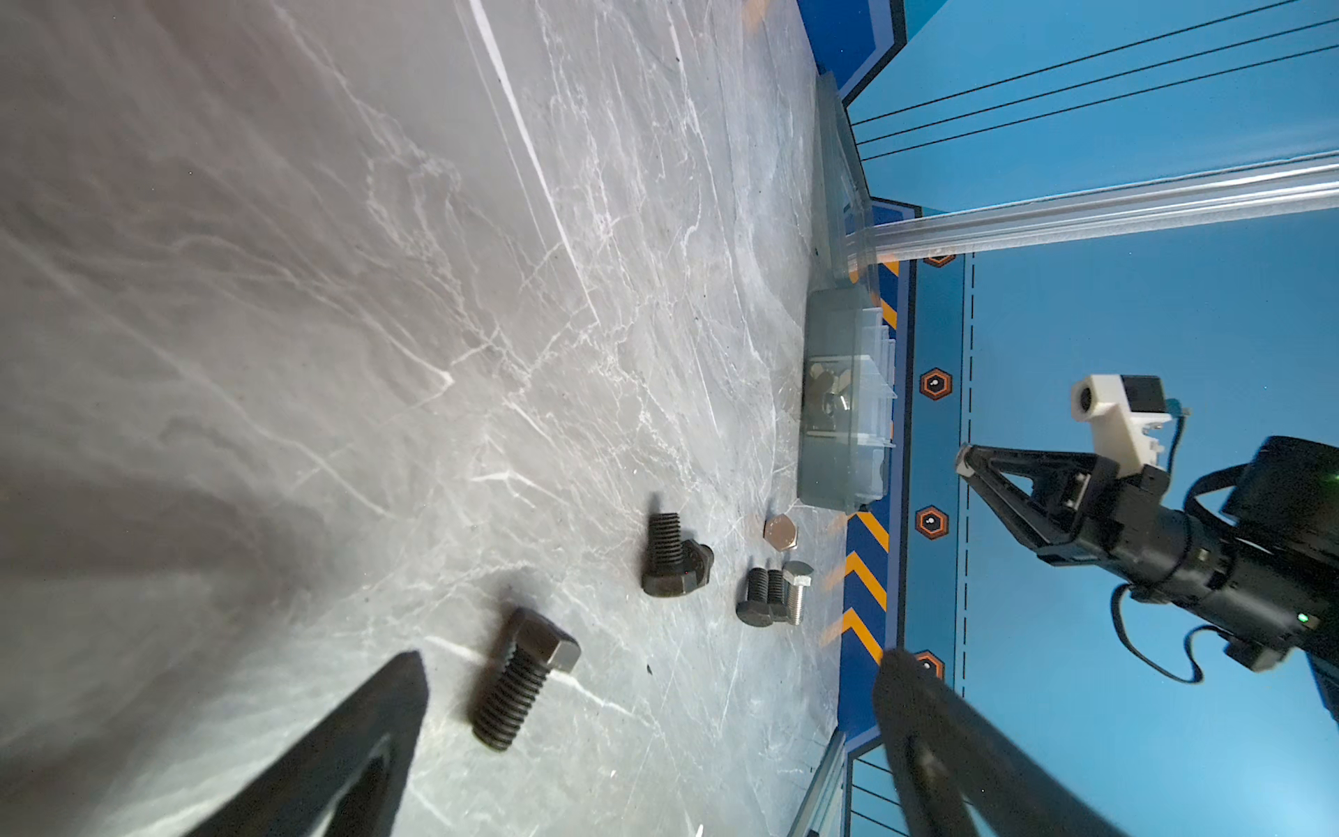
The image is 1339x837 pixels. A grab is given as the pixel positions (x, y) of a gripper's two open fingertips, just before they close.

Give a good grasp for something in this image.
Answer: [[462, 624], [550, 688]]

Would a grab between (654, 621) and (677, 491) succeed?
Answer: Yes

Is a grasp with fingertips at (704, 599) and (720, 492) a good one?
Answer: No

